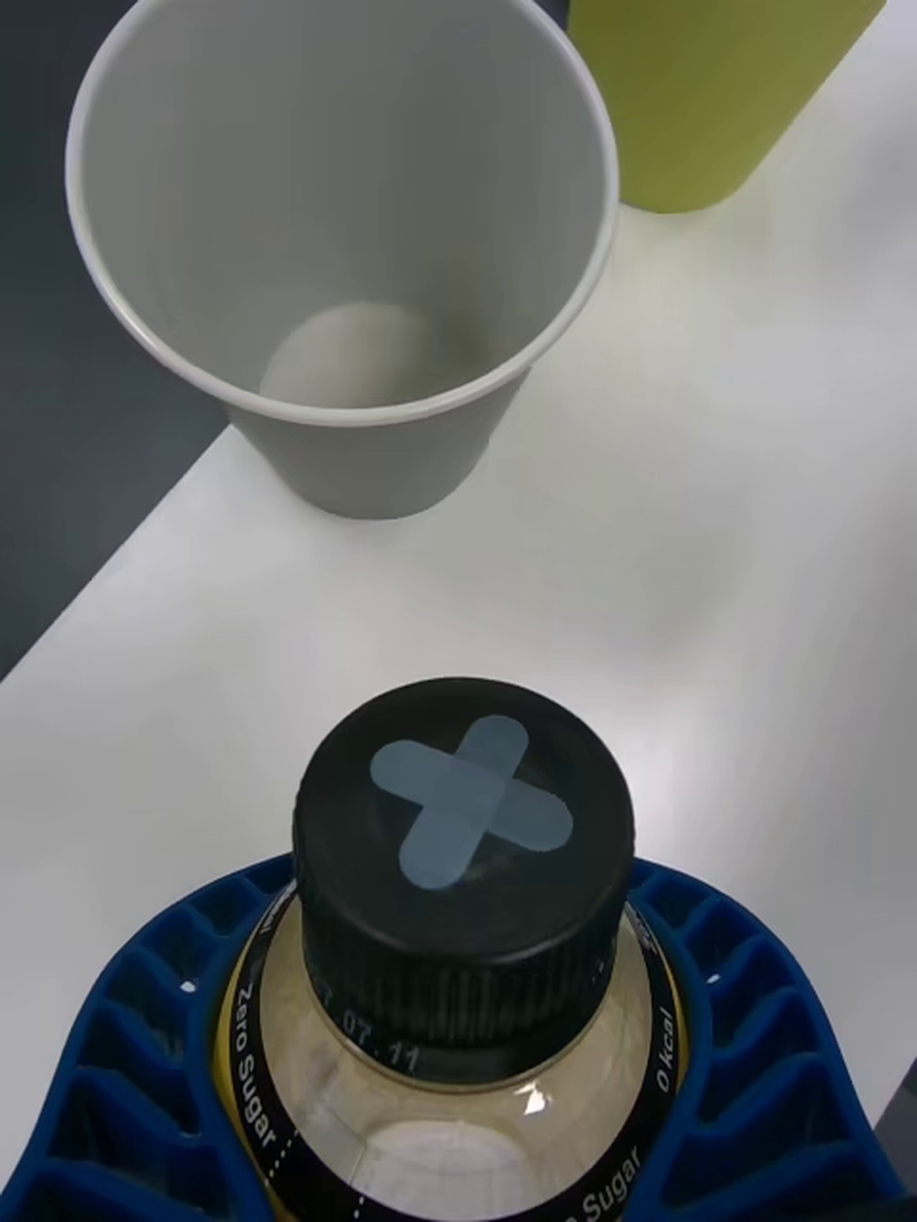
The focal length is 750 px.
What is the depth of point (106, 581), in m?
0.47
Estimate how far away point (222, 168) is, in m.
0.36
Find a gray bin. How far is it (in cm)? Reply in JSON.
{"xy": [352, 251], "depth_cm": 46.3}
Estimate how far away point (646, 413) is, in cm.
51.9
